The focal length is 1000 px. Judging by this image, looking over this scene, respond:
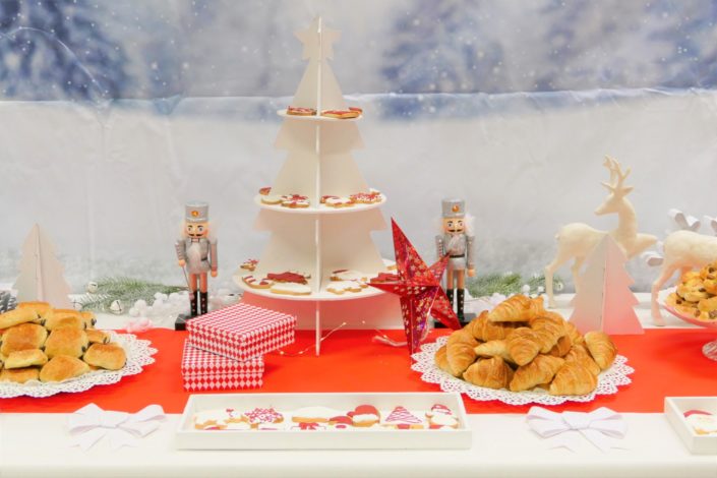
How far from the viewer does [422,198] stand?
2986 millimetres

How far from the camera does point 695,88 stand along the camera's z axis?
9.59ft

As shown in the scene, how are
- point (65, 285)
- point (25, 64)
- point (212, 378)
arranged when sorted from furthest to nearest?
point (25, 64) → point (65, 285) → point (212, 378)

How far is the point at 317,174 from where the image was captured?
2266 mm

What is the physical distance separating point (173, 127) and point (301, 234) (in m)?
0.72

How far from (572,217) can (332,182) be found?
3.14 feet

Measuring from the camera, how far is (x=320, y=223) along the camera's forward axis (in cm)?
237

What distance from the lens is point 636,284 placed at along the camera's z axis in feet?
10.0

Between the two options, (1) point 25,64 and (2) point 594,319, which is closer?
(2) point 594,319

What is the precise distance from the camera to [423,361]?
2.11 meters

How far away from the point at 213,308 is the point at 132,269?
574 millimetres

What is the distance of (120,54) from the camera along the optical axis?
2871 millimetres

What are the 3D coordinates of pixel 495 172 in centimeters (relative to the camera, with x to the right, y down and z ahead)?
(41, -20, 297)

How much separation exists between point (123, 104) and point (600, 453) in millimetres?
1795

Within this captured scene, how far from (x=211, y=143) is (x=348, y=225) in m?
0.72

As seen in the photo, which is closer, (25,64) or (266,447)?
(266,447)

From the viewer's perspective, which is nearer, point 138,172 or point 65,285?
point 65,285

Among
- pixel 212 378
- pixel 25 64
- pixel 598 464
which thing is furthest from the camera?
pixel 25 64

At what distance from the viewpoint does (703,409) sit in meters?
1.84

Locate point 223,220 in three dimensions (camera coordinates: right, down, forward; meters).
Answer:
(-0.41, -0.06, 3.00)

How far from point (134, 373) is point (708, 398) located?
112cm

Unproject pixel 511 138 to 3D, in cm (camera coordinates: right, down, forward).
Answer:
(45, -29, 293)

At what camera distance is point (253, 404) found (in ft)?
6.12
